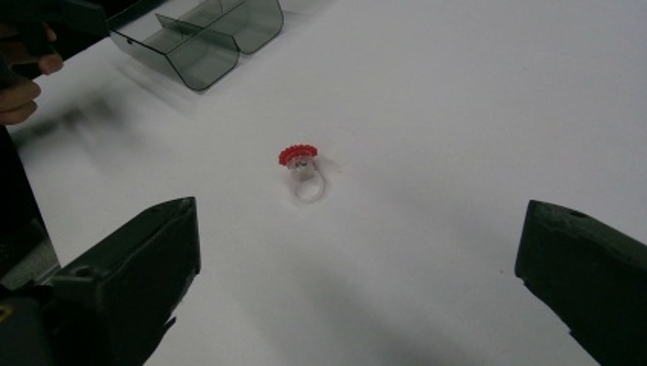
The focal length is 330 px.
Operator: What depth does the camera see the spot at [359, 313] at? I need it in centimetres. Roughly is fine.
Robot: roughly 14 cm
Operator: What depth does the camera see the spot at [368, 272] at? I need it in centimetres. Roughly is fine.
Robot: roughly 15 cm
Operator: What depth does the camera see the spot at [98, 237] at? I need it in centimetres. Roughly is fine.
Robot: roughly 22 cm
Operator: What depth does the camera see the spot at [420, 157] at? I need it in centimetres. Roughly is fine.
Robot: roughly 18 cm
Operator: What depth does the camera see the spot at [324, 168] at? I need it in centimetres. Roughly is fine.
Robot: roughly 20 cm
